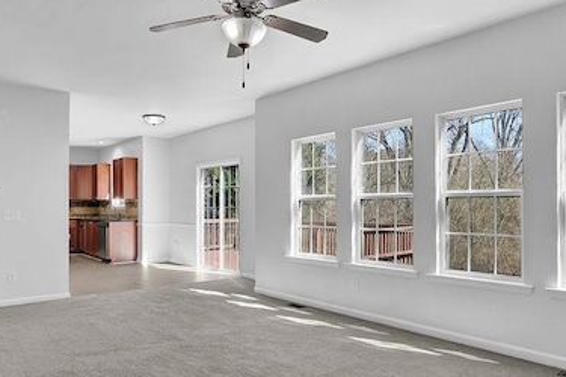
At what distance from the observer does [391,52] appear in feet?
15.9

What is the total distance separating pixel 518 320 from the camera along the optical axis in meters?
3.94

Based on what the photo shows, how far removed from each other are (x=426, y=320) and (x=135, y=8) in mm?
3708

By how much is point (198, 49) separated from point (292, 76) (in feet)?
4.26

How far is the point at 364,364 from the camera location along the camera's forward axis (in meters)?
3.77

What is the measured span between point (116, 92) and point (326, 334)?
4141mm

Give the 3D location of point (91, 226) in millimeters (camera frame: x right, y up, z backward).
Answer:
(-4469, -898, -11457)

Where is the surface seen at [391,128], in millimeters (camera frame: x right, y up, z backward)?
(1136, 623, -5163)

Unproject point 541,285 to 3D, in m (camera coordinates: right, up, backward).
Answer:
(1.99, -0.75, -3.81)

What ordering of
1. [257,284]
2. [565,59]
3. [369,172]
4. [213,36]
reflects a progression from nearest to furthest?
1. [565,59]
2. [213,36]
3. [369,172]
4. [257,284]

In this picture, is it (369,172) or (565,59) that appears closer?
(565,59)

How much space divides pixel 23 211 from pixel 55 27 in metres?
2.76

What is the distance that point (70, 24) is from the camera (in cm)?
408

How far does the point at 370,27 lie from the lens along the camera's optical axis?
4.18 metres

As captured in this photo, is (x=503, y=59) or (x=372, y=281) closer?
(x=503, y=59)

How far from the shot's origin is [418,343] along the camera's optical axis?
4.35m

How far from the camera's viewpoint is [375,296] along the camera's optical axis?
5140 mm

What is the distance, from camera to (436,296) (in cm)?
455

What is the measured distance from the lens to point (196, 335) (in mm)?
4603

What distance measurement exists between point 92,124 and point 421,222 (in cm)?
651

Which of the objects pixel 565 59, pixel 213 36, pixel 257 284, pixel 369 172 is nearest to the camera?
pixel 565 59

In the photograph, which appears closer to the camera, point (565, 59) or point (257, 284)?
point (565, 59)

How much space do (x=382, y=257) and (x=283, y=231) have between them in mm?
1540
